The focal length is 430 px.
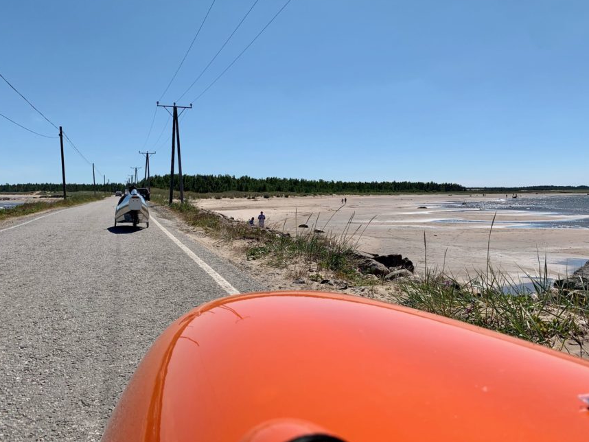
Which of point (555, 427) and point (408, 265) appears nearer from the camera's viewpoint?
point (555, 427)

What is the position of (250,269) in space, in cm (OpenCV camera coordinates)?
(-76, 83, 740)

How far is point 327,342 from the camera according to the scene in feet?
4.61

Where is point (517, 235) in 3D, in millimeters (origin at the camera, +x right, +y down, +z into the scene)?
(9481, 629, 18183)

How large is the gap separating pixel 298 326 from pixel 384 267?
644 cm

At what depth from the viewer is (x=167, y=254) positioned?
876 centimetres

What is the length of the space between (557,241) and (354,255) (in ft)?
38.8

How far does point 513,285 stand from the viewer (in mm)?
4939

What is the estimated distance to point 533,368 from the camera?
129cm

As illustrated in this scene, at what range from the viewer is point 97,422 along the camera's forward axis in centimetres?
247

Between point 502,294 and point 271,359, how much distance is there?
145 inches

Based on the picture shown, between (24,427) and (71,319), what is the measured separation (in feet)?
6.75

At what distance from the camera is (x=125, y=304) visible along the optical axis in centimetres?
490

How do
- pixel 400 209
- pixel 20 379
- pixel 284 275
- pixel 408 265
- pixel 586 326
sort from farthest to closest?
pixel 400 209
pixel 408 265
pixel 284 275
pixel 586 326
pixel 20 379

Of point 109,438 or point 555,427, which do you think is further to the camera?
point 109,438

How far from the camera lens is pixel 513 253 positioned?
43.0 ft

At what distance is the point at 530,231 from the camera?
64.7 feet

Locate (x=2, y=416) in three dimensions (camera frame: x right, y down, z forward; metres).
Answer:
(-1.69, 1.13, 2.53)

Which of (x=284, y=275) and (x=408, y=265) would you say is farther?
(x=408, y=265)

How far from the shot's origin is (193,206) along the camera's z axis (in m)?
26.9

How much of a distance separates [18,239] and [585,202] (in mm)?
66854

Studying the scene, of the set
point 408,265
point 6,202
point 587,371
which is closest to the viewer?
point 587,371

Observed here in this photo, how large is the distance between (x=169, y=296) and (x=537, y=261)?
1024cm
